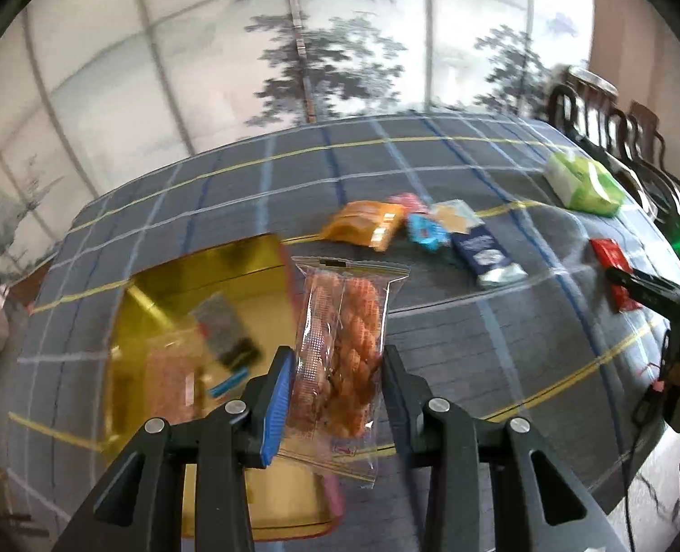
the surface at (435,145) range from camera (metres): 0.423
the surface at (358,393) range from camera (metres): 0.103
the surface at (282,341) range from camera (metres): 0.230
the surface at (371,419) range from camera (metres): 0.103
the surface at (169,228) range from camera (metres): 0.351
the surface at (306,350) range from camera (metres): 0.110
